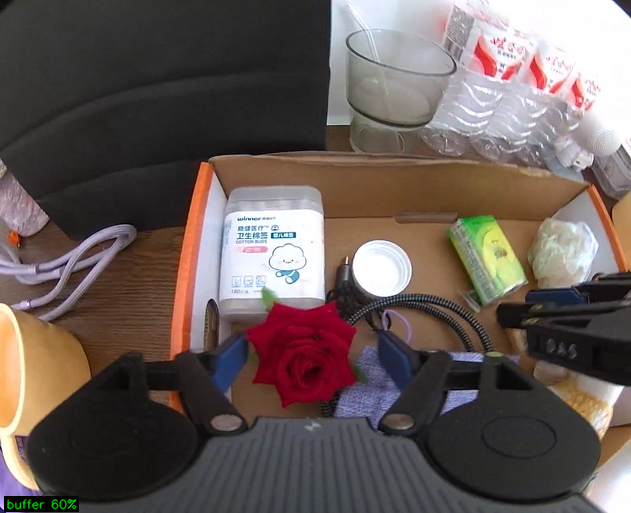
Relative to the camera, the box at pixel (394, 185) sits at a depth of 19.6 cm.
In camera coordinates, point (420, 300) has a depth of 18.9 cm.
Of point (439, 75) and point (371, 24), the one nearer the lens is point (439, 75).
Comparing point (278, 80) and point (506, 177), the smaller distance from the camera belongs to point (278, 80).
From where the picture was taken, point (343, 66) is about 20.8 cm away.
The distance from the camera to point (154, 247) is 22.1 cm.
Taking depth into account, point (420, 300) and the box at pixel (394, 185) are 8.2 cm apart.
